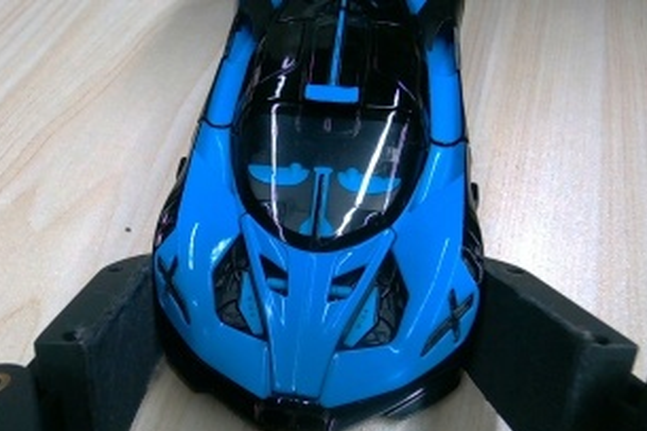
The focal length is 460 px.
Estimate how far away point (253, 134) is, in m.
0.091
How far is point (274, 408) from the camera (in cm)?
7.5
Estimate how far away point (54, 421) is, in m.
0.062
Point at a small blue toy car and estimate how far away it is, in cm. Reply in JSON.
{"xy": [319, 257], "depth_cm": 8.1}
